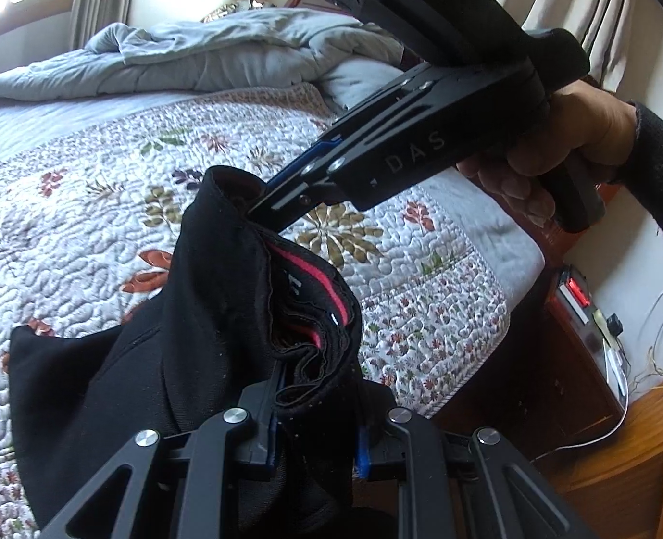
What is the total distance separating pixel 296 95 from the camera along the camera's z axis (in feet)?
2.230

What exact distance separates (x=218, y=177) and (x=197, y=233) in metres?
0.033

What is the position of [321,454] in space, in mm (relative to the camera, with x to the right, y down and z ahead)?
(-3, 63, 87)

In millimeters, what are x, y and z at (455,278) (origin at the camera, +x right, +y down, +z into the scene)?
(203, 13, 452)

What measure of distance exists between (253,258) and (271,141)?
0.490 meters

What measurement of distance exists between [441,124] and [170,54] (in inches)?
34.21

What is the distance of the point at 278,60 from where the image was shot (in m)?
0.619

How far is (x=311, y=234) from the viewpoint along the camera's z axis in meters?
0.378

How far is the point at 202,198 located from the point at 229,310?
5.4 cm

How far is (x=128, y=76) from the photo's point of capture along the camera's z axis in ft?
1.837

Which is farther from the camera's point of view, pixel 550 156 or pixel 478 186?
pixel 478 186

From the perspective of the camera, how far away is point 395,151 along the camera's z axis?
0.077m

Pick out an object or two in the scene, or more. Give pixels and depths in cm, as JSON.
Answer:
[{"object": "quilted bed", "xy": [77, 206], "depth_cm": 28.5}, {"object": "black pants", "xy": [221, 303], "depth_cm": 12.2}]

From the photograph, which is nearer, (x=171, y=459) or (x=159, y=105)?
(x=171, y=459)

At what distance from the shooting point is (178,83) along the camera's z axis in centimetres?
61.4

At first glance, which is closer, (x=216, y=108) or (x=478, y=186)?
(x=216, y=108)

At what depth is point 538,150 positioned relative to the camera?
0.094 meters

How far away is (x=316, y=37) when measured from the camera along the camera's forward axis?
0.675 m
